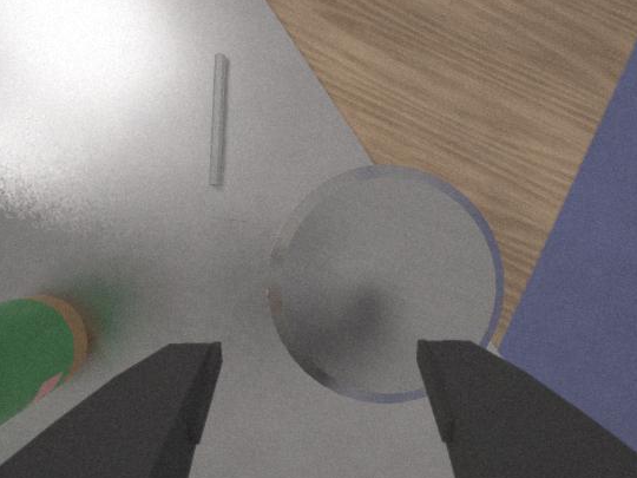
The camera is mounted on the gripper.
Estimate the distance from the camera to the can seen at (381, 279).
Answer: Somewhere near 13.5 cm.
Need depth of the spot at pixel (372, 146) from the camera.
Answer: It's 25.9 cm away.
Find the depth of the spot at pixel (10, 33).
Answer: About 24.8 cm.
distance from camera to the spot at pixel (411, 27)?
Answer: Somewhere near 25.9 cm.
